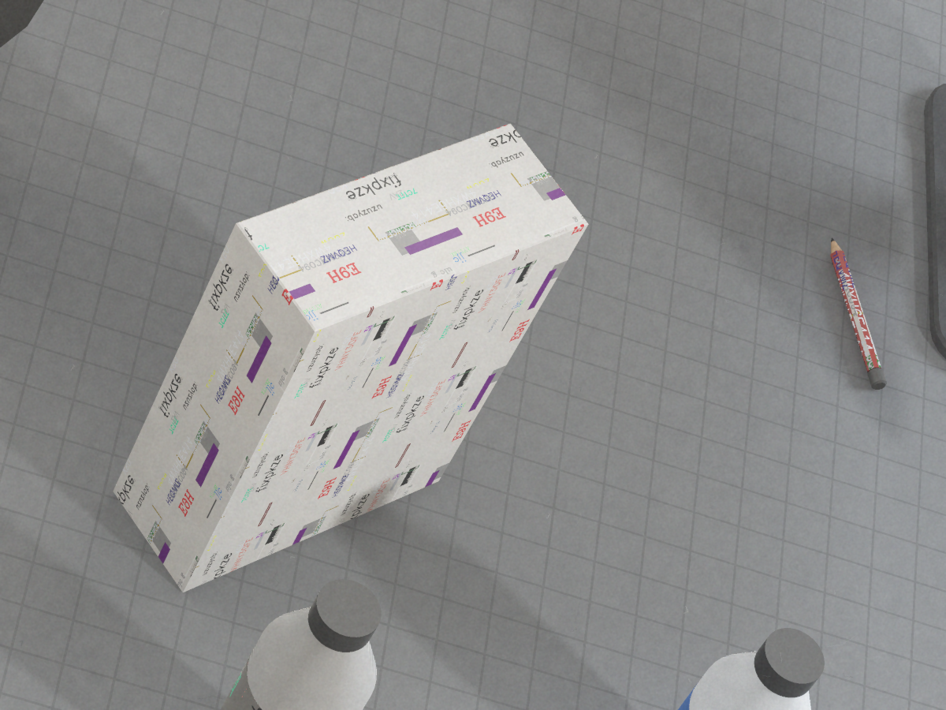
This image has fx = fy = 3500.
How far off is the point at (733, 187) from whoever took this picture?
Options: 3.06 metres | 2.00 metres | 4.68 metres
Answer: 2.00 metres
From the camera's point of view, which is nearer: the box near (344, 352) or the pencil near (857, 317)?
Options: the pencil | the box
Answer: the box
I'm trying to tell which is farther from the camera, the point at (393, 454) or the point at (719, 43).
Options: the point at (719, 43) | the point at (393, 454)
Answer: the point at (719, 43)
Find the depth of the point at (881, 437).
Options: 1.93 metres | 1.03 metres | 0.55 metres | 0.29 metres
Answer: 1.93 metres
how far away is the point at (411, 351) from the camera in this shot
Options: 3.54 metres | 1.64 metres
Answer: 1.64 metres
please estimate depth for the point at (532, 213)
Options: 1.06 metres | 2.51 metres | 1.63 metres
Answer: 1.63 metres
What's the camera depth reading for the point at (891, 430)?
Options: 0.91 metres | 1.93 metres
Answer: 1.93 metres
